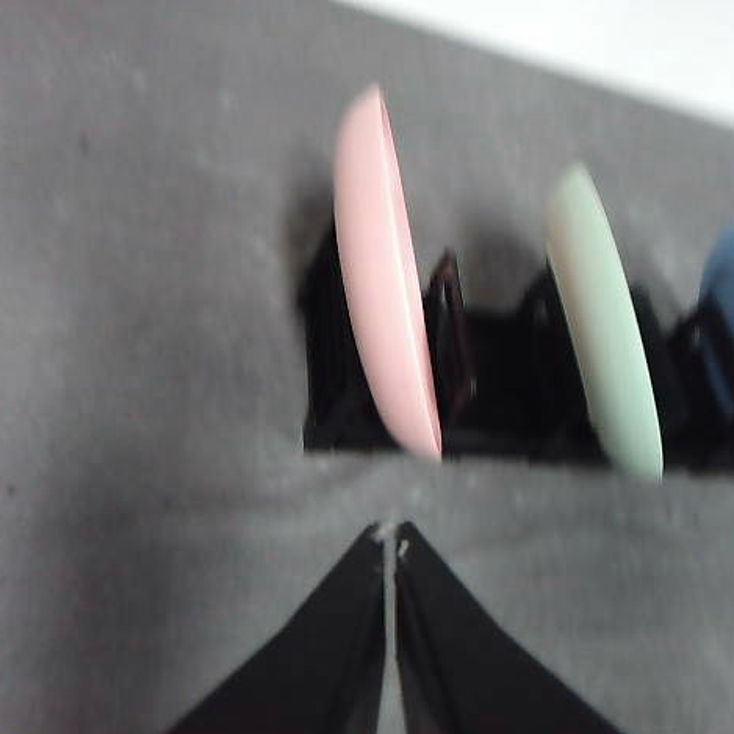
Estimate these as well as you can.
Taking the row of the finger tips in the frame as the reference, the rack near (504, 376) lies above it.
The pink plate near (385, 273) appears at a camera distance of 29.7cm.
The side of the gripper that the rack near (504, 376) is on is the right.
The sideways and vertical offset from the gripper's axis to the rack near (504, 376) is 7.9cm to the right and 10.3cm down.
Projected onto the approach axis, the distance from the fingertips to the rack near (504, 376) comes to 36.2cm.
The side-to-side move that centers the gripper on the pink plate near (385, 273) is 0.3cm to the left.
